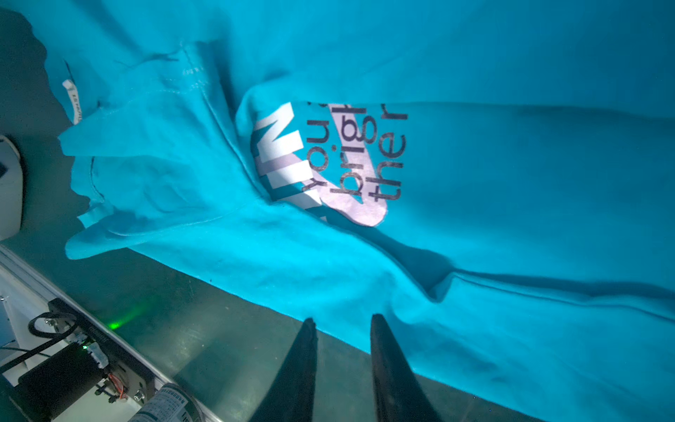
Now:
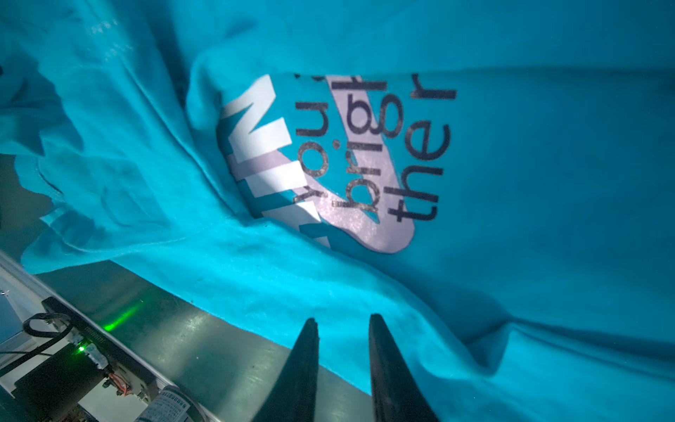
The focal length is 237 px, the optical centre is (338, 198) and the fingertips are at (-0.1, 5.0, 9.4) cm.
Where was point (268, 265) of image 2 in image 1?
[282, 238]
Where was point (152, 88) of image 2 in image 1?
[216, 108]
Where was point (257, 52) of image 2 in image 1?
[287, 87]
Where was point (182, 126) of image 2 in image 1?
[232, 133]
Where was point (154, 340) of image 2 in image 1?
[161, 333]
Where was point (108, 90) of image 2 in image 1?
[183, 108]
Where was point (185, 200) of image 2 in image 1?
[226, 186]
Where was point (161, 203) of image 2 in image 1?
[205, 190]
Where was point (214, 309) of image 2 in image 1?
[230, 286]
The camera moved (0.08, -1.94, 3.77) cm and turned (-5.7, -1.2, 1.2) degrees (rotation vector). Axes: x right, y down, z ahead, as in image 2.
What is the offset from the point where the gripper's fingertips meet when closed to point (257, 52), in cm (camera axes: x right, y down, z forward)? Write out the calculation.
Same point in image 1: (287, 87)
Lens distortion: small
Corrected for the turn = (287, 87) rotated by (5.7, 1.2, -1.2) degrees = (287, 58)
Shift in x = 287 − 257 = 30 px
Pixels from centre = 287 − 338 = -51 px
Depth = (focal length × move right − pixels from centre × move ahead) ÷ shift = (237 × 0.08 − (-51) × 3.77) ÷ 30 = (18.96 − (-192.27)) ÷ 30 = 211.23 ÷ 30 = 7.0 cm
Right of the camera ≈ -2.4 cm
Down from the camera ≈ -4.0 cm
From the fingertips = (right, down, depth) − fingertips = (-2.4, -4.0, 7.0) − (-0.1, 5.0, 9.4) = (-2.3, -9.0, -2.4) cm
Between the fingers? no
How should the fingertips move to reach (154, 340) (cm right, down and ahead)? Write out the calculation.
Same point in image 1: (161, 333)
Lens distortion: small
Corrected for the turn = (161, 333) rotated by (5.7, 1.2, -1.2) degrees = (179, 305)
Shift in y = 305 − 340 = -35 px
Pixels from centre = 305 − 198 = 107 px
Depth = (focal length × move down − pixels from centre × move ahead) ÷ shift = (237 × (-1.94) − 107 × 3.77) ÷ (-35) = (-459.78 − 403.39) ÷ (-35) = -863.17 ÷ (-35) = 24.7 cm
Right of the camera ≈ -19.3 cm
Down from the camera ≈ 14.0 cm
From the fingertips = (right, down, depth) − fingertips = (-19.3, 14.0, 24.7) − (-0.1, 5.0, 9.4) = (-19.2, 9.0, 15.3) cm
Between the fingers? no
